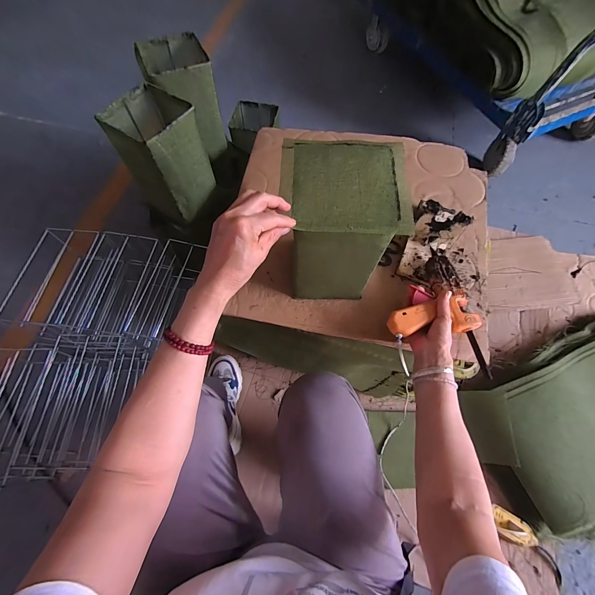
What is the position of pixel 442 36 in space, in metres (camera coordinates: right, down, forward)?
(0.559, -1.002, 1.150)

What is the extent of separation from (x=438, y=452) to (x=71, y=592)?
398mm

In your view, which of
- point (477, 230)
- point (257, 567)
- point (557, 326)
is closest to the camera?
point (257, 567)

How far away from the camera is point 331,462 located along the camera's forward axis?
382 mm

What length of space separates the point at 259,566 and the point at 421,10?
172.6cm

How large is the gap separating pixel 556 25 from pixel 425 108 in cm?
48.6

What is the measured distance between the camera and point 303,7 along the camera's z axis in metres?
1.398

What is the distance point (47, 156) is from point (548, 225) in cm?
195.3

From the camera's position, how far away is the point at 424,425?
17.22 inches

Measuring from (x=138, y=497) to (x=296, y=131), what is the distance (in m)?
0.839

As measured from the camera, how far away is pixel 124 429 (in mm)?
305

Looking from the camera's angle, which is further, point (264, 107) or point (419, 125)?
point (419, 125)

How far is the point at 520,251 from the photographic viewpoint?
3.352 feet

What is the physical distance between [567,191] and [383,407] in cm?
114.6

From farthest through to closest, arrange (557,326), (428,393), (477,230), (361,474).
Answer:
(557,326)
(477,230)
(428,393)
(361,474)

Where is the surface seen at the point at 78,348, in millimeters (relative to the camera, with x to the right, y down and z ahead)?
(-544, 126, 744)

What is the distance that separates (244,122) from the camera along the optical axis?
1.040 metres

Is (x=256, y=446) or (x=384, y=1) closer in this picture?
(x=256, y=446)

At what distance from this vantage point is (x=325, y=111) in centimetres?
142.3

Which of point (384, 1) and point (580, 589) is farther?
point (384, 1)

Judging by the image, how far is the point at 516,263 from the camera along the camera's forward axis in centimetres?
100.9

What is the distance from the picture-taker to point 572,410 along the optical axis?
29.30 inches

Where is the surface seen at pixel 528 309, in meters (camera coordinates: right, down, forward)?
(0.732, 0.037, 0.948)
